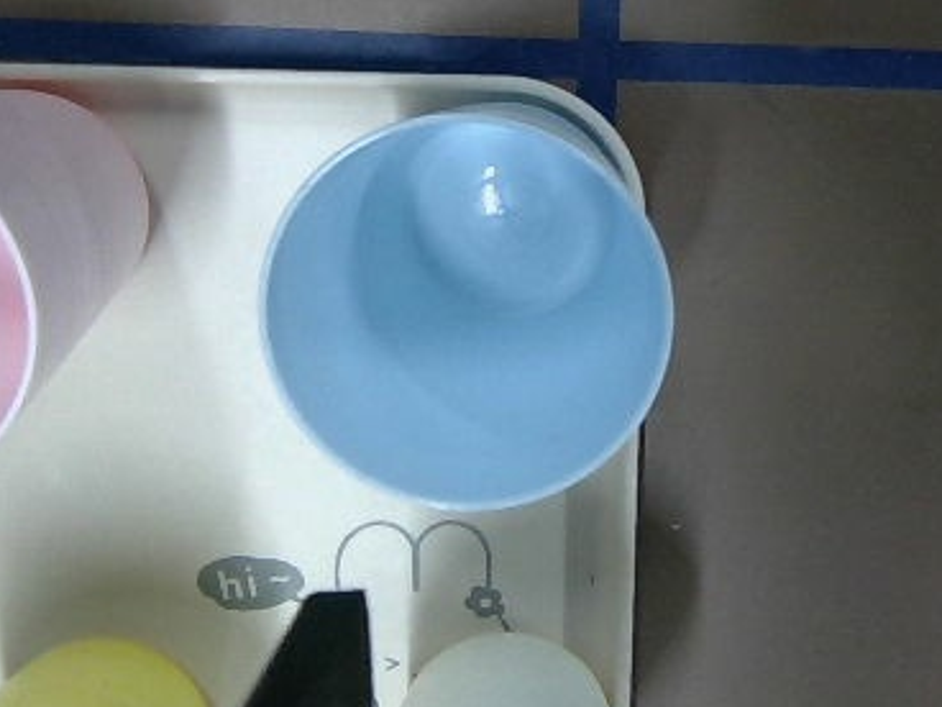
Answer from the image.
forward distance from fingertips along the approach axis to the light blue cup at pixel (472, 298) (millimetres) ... 147
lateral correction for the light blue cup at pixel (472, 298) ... left
